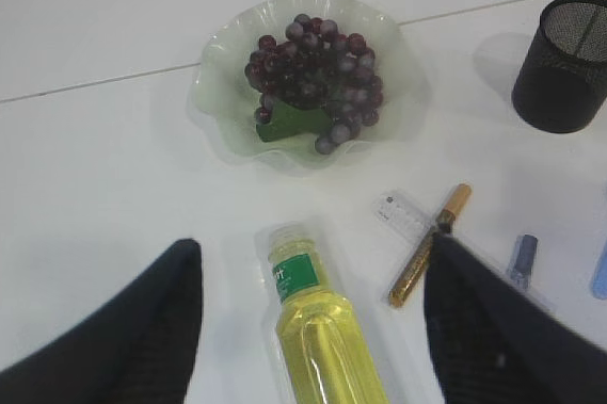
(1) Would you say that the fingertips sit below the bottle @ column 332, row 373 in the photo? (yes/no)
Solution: no
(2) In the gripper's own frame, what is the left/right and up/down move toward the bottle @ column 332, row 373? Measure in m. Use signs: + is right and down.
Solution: [0.016, 0.216]
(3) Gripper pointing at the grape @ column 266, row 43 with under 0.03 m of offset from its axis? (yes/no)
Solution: no
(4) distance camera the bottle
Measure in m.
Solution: 0.369
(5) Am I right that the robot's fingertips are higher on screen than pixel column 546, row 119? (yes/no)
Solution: no
